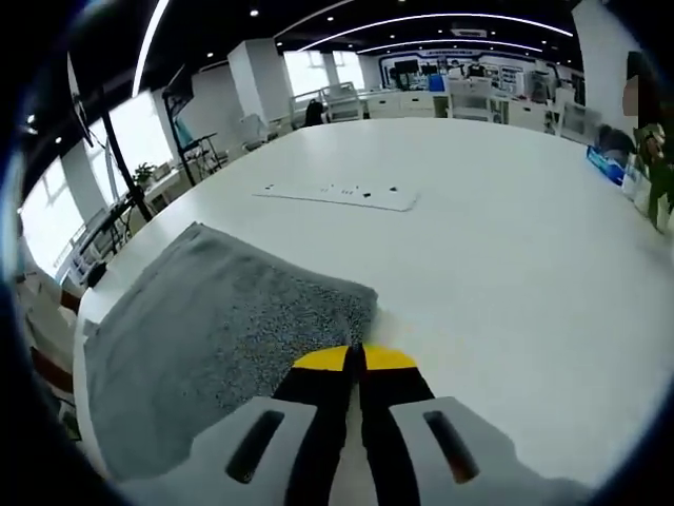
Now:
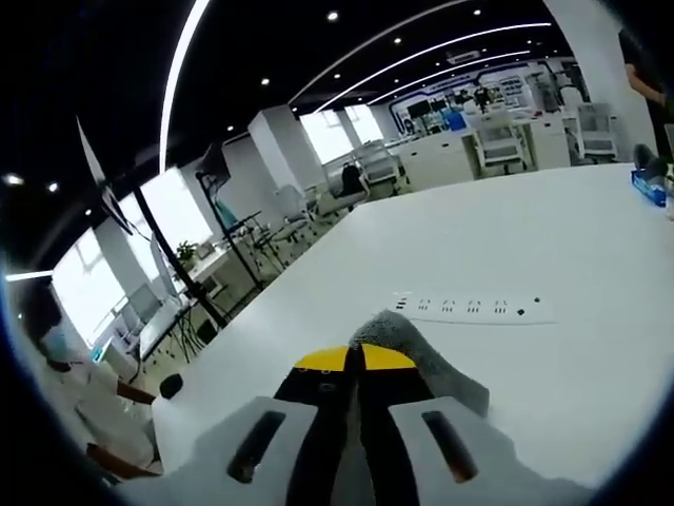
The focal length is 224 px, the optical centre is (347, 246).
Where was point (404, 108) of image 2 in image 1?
[393, 63]
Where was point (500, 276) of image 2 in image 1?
[370, 171]
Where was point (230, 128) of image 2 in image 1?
[209, 54]
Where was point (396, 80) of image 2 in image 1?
[392, 36]
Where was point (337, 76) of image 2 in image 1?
[330, 19]
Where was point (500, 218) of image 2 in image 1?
[408, 139]
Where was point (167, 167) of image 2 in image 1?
[141, 90]
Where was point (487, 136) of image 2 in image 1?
[461, 102]
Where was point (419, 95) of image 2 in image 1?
[413, 55]
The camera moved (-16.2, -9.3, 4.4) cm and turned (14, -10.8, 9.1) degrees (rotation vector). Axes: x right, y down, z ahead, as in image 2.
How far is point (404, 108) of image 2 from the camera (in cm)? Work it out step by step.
Same point in image 1: (393, 63)
Lens distortion: too large to triangulate
Depth ≈ 483.2 cm
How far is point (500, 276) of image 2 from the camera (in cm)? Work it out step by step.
Same point in image 1: (370, 171)
Lens distortion: too large to triangulate
Depth ≈ 30.2 cm
